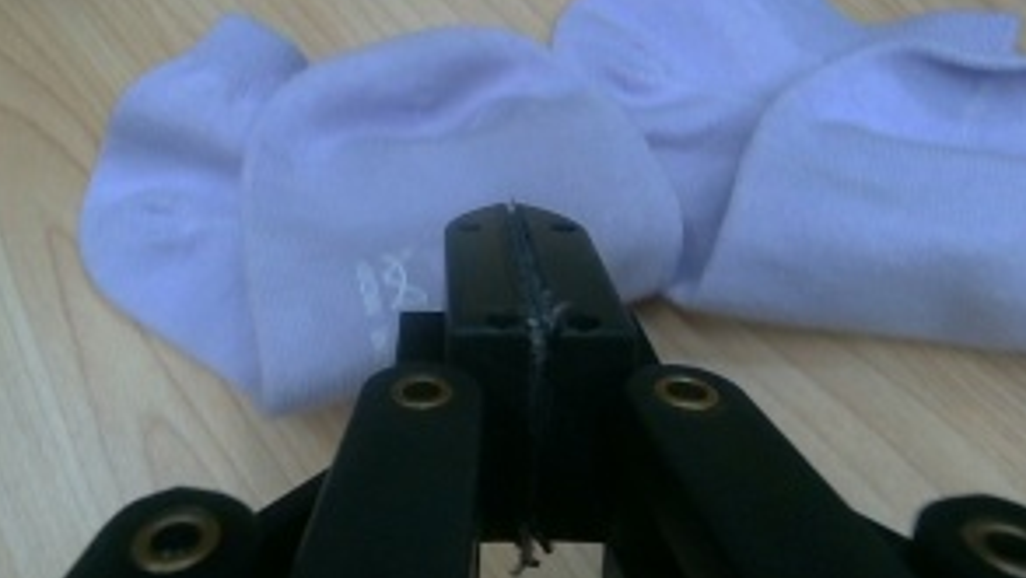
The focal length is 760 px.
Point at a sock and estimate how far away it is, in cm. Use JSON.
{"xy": [159, 222], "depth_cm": 16.2}
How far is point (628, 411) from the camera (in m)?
0.073
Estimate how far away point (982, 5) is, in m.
0.194
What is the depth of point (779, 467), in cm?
6.3
